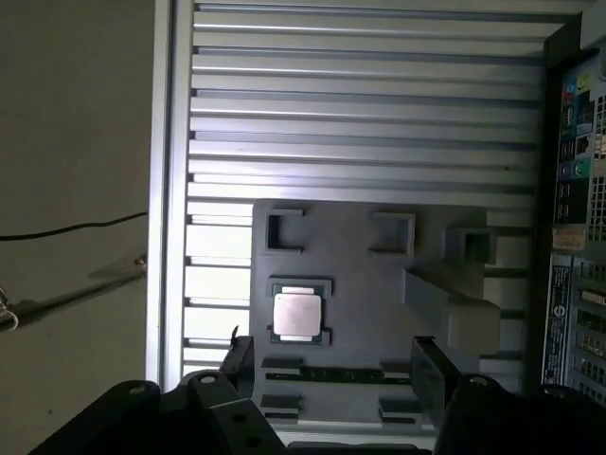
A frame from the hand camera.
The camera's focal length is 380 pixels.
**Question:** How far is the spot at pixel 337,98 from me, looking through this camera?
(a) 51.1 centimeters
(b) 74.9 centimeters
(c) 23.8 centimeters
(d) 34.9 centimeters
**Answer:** d

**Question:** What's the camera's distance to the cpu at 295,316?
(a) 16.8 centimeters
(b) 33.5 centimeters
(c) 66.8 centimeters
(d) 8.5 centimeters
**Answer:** b

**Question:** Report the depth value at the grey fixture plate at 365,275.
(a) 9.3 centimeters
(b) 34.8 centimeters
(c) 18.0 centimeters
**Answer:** b

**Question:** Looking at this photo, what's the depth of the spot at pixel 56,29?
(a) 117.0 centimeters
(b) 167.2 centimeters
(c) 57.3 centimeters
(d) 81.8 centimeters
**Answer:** a

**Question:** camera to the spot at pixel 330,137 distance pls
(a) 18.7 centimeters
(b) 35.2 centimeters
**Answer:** b

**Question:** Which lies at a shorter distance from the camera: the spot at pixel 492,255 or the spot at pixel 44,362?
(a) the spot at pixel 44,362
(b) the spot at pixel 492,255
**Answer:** b

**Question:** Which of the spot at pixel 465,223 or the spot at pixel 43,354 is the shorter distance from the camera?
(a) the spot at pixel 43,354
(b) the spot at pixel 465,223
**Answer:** b

